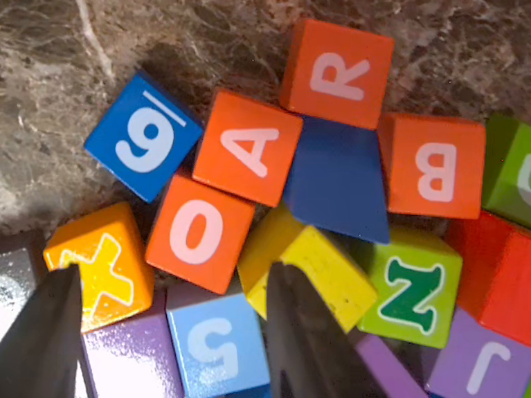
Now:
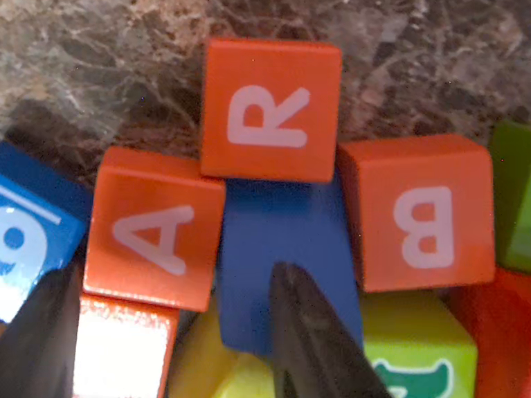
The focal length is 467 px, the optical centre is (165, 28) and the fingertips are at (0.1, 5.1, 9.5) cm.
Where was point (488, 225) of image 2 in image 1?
[478, 177]
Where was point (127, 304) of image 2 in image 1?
[222, 193]
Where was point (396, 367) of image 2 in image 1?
[405, 264]
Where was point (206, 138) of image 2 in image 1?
[295, 84]
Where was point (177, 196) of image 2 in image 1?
[269, 121]
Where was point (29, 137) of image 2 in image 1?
[158, 70]
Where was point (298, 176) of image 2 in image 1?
[354, 122]
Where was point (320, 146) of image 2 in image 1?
[371, 102]
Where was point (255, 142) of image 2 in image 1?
[328, 91]
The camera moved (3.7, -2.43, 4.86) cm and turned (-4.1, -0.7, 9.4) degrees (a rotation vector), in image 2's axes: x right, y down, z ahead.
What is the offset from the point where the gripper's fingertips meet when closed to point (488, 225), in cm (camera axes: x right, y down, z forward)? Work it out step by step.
In image 1: (478, 177)
Lens distortion: small
With the camera's turn undone = (478, 177) rotated by (4.1, 0.7, -9.4) degrees = (499, 90)
Parallax in y = 90 - 225 = -135 px
Pixels from centre = 90 - 28 = 62 px
Depth = (focal length * move down - pixels from centre * move ahead) / parallax = (467 * (-2.43) - 62 * 4.86) / (-135) = (-1134.81 - 301.32) / (-135) = -1436.13 / (-135) = 10.6 cm
Right of the camera ~ 7.3 cm
Down from the camera ~ 4.2 cm
Offset = (right, down, depth) - fingertips = (7.3, 4.2, 10.6) - (0.1, 5.1, 9.5) = (7.2, -0.9, 1.1) cm
Between the fingers? no
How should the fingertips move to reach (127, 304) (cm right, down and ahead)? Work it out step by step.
In image 1: (222, 193)
Lens distortion: small
With the camera's turn undone = (222, 193) rotated by (4.1, 0.7, -9.4) degrees = (249, 145)
Parallax in y = 145 - 304 = -159 px
Pixels from centre = 145 - 28 = 117 px
Depth = (focal length * move down - pixels from centre * move ahead) / parallax = (467 * (-2.43) - 117 * 4.86) / (-159) = (-1134.81 - 568.62) / (-159) = -1703.43 / (-159) = 10.7 cm
Right of the camera ~ -0.9 cm
Down from the camera ~ 5.9 cm
Offset = (right, down, depth) - fingertips = (-0.9, 5.9, 10.7) - (0.1, 5.1, 9.5) = (-1.0, 0.8, 1.2) cm
Between the fingers? maybe
